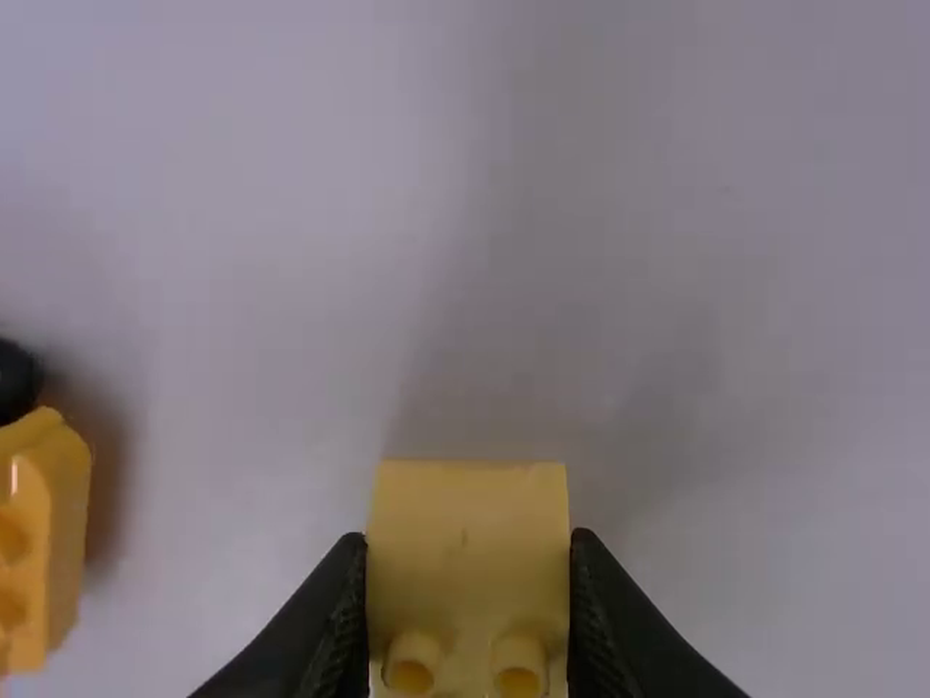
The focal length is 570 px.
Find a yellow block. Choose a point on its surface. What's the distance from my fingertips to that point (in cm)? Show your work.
Where the fingertips would meet: pixel (470, 564), depth ~ 9.5 cm
Yellow block: pixel (467, 573), depth ~ 8.5 cm
Ahead = object depth - fingertip depth = 8.5 - 9.5 = -1.0 cm
Right of the fingertips ~ -0.1 cm
Down from the fingertips ~ -0.2 cm
Distance = sqrt(ahead**2 + right**2 + down**2) = sqrt((-1.0)**2 + (-0.1)**2 + (-0.2)**2) = 1.0 cm
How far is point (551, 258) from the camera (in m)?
0.083
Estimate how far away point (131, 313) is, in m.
0.092
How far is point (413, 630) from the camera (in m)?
0.084
